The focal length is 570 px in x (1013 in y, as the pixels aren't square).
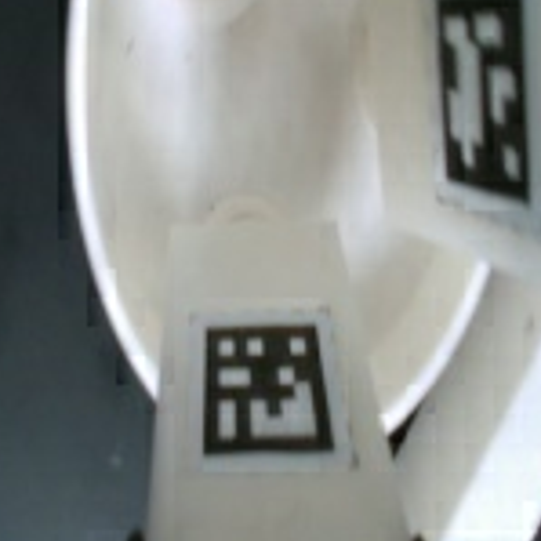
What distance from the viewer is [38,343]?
154mm

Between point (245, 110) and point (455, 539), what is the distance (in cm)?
8.2

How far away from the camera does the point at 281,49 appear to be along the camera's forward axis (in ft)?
0.503

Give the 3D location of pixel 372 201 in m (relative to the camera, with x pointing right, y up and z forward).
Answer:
(0.028, 0.011, 0.162)

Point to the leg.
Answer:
[281,437]

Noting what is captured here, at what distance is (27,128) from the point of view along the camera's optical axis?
0.146 metres

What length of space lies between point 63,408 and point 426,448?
10.2 centimetres

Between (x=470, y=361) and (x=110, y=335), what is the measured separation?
10.0 cm

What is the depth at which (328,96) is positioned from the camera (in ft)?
0.516

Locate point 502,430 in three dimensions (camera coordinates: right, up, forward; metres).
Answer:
(0.057, -0.022, 0.144)

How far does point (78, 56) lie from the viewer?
11.9 centimetres

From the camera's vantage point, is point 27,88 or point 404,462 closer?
point 27,88

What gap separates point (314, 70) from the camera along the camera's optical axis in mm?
156

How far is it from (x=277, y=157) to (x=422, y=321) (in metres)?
0.045

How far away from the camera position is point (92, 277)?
154 mm

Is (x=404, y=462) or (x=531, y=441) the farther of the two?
(x=404, y=462)

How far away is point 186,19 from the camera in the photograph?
0.487 feet

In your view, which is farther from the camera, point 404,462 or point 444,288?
point 404,462
